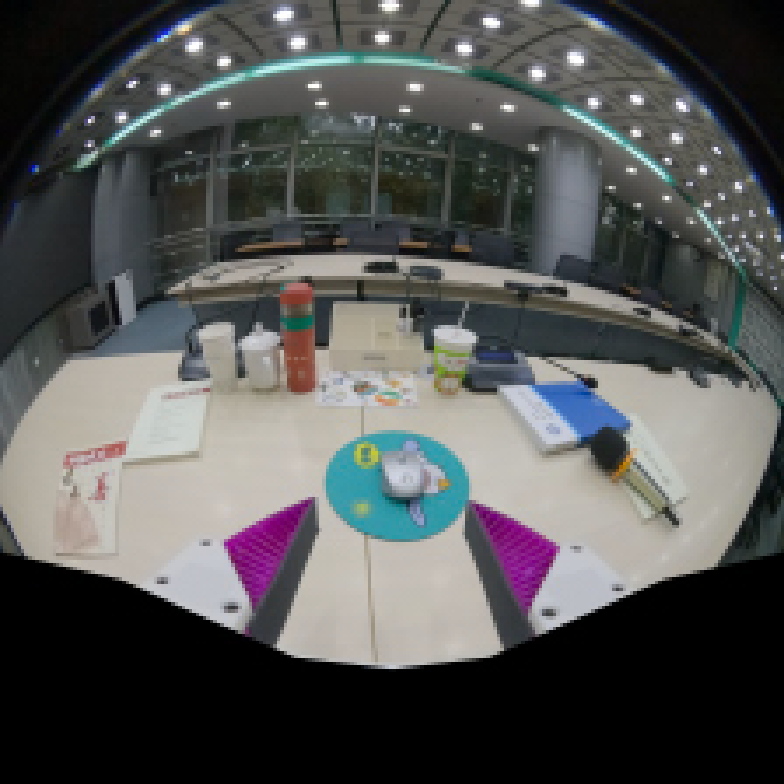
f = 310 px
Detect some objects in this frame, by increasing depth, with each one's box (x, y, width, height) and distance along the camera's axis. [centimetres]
- silver computer mouse: [382, 452, 45, 48], 41.6 cm
- black microphone: [592, 427, 87, 98], 44.7 cm
- round teal mouse pad: [326, 430, 143, 112], 45.6 cm
- cream paper booklet: [126, 382, 88, 80], 50.4 cm
- red thermos bottle: [280, 284, 35, 108], 52.9 cm
- white lidded mug: [200, 322, 38, 70], 54.0 cm
- white lidded mug: [238, 322, 42, 70], 56.3 cm
- white paper cup: [434, 326, 46, 70], 58.2 cm
- blue and white book: [497, 382, 133, 73], 58.3 cm
- sticker sheet: [318, 371, 98, 39], 66.7 cm

